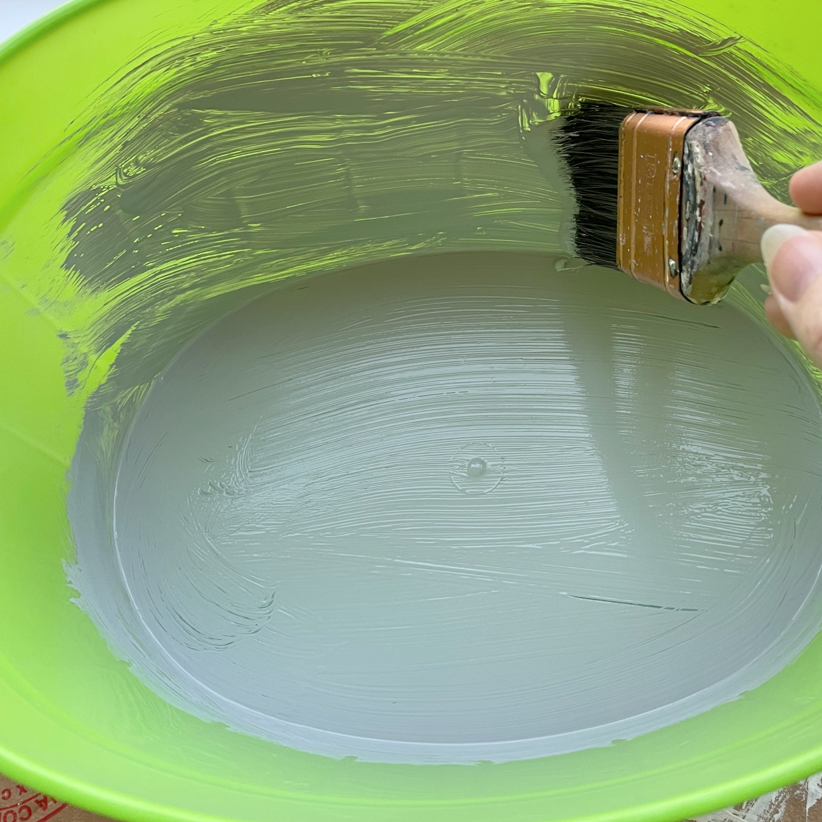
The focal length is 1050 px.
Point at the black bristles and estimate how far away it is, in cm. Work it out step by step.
Location: (594, 176)
Opposite edges: (590, 99), (598, 262)
Span in the image = sqrt((598 - 590)^2 + (262 - 99)^2) = 163 px
True span: about 5.1 cm
Depth = focal length * true span / span in the image = 1050 * 5.1 / 163 = 32.9 cm
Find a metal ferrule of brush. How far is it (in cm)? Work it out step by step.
Location: (721, 210)
Opposite edges: (714, 302), (724, 116)
Span in the image = sqrt((724 - 714)^2 + (302 - 116)^2) = 186 px
True span: about 4.6 cm
Depth = focal length * true span / span in the image = 1050 * 4.6 / 186 = 26.0 cm
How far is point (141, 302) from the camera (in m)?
0.339
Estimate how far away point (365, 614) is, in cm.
31.9
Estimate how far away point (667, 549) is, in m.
0.323
